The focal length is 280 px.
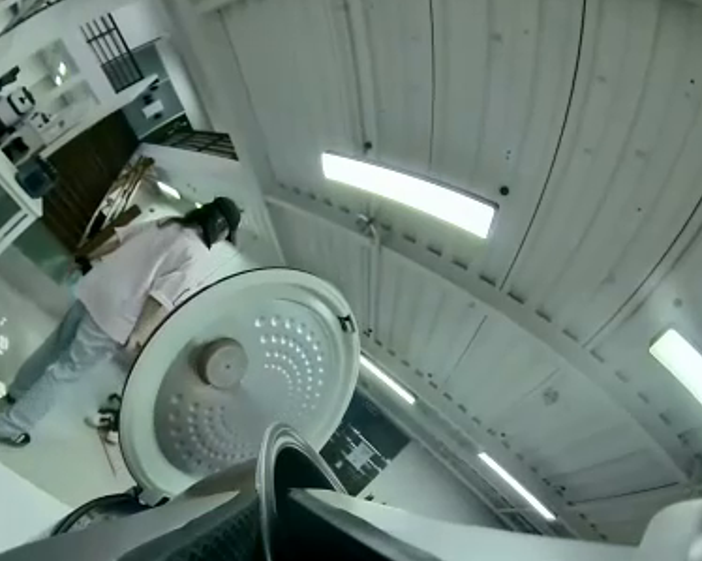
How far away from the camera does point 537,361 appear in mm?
2232

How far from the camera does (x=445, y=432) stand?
3.815 m

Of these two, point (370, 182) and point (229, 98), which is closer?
point (370, 182)

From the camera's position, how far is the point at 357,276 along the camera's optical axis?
3.423m

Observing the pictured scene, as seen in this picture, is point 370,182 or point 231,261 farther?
point 231,261

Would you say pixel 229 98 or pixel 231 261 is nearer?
pixel 229 98

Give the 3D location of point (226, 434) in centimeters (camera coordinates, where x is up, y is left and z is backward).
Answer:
(-14.5, 11.5, -22.4)

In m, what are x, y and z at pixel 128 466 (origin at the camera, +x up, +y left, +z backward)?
(-0.136, 0.163, -0.138)

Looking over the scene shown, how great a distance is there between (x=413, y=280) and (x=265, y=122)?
2.172 meters

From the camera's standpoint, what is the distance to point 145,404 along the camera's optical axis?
0.501ft

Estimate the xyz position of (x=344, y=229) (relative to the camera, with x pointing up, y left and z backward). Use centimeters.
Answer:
(47.7, 5.5, -275.9)

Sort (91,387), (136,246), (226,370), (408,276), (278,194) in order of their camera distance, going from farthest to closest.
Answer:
(278,194) > (408,276) > (91,387) > (136,246) > (226,370)

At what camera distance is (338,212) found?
2894 millimetres

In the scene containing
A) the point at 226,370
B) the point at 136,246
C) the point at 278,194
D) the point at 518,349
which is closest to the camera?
the point at 226,370

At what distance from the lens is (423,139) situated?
6.296 ft

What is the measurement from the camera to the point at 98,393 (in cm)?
162.6

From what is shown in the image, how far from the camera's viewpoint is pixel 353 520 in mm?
68

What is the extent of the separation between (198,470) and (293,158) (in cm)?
310.3

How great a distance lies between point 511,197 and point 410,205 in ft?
2.055

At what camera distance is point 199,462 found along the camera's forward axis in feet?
0.668

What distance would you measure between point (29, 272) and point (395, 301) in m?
3.768

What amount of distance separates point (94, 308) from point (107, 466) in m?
1.113

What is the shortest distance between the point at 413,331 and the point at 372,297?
626mm
